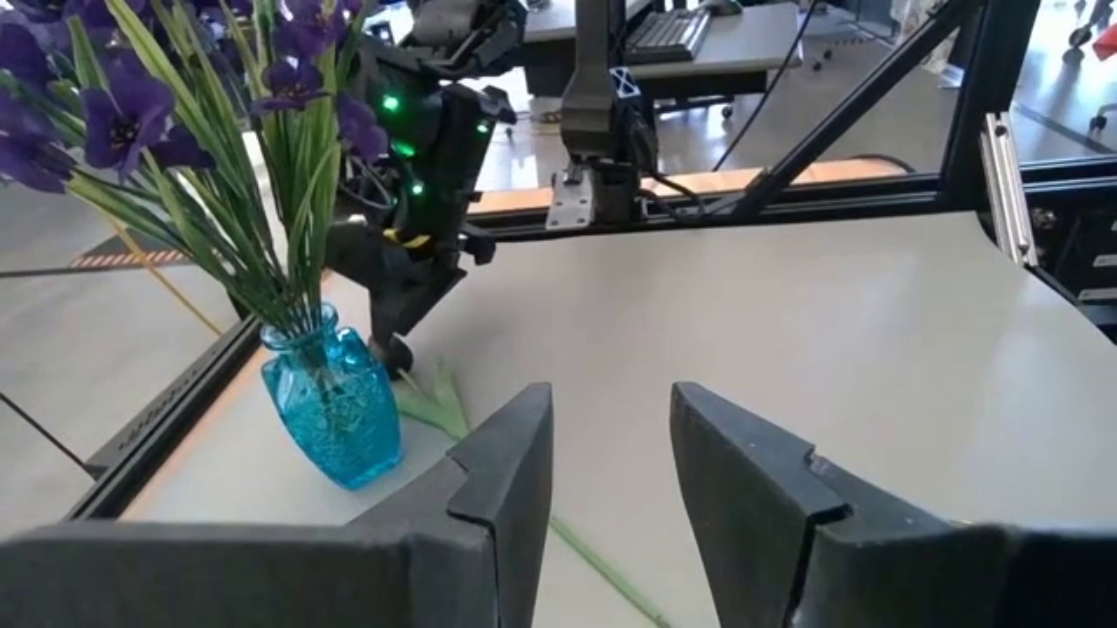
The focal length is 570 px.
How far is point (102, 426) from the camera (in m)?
1.87
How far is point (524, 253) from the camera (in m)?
0.64
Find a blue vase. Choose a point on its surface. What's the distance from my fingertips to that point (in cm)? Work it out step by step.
Where the fingertips would meet: pixel (615, 418), depth ≈ 11.0 cm
Blue vase: pixel (327, 381), depth ≈ 34.9 cm
Ahead = object depth − fingertip depth = 34.9 − 11.0 = 23.9 cm
Right of the fingertips ≈ -15.6 cm
Down from the fingertips ≈ 1.9 cm
Straight-line distance = √(ahead² + right² + down²) = √(23.9² + (-15.6)² + 1.9²) = 28.6 cm
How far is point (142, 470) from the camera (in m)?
0.43
